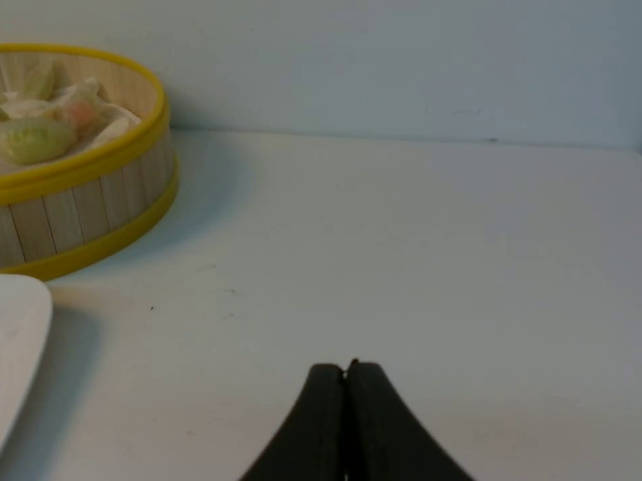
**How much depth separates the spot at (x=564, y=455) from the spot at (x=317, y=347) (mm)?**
54

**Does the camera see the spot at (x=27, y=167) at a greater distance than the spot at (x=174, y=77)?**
no

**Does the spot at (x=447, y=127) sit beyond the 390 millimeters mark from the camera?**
yes

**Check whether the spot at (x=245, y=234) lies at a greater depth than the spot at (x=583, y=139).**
no

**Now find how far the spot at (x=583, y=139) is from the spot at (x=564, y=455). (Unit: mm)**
353

